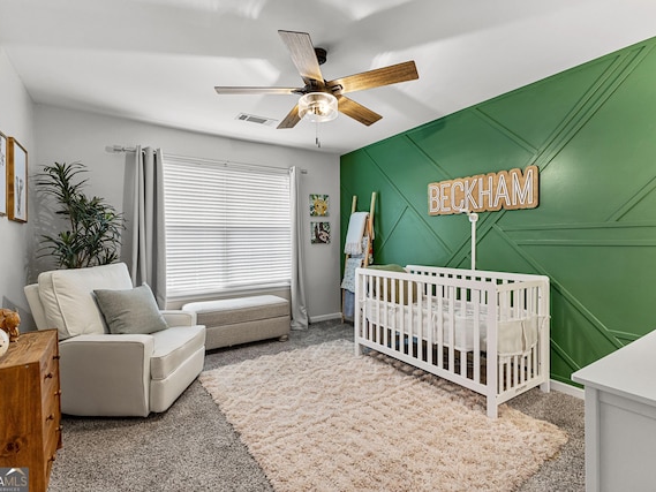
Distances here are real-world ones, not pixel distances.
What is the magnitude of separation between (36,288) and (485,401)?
3005mm

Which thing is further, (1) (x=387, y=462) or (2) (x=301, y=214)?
(2) (x=301, y=214)

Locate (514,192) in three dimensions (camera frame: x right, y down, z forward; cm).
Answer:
(150, -43, 274)

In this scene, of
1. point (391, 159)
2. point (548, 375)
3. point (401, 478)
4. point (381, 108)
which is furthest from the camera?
point (391, 159)

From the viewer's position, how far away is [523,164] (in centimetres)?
270

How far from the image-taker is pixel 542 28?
1.93m

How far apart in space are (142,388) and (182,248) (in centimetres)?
191

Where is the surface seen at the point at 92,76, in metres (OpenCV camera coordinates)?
(-1.73, -1.24, 2.46)

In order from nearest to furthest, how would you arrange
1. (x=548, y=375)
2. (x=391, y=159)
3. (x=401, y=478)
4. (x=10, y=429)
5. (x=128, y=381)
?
1. (x=10, y=429)
2. (x=401, y=478)
3. (x=128, y=381)
4. (x=548, y=375)
5. (x=391, y=159)

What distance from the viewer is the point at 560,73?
7.99 feet

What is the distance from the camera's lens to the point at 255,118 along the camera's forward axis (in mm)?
3274

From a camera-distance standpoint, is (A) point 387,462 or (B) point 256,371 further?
(B) point 256,371

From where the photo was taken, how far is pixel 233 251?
13.1ft

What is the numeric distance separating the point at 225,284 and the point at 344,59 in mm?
2730

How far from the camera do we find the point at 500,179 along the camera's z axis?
2.83m

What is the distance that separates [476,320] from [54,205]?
3597 mm

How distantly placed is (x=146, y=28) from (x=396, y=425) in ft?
8.89

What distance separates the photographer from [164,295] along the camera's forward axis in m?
3.41

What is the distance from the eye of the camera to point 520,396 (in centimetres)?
239

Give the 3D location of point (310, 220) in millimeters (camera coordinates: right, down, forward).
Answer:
(-237, -339, 4529)

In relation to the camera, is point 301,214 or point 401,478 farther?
point 301,214

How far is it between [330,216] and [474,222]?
2120mm

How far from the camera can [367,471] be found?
161 cm
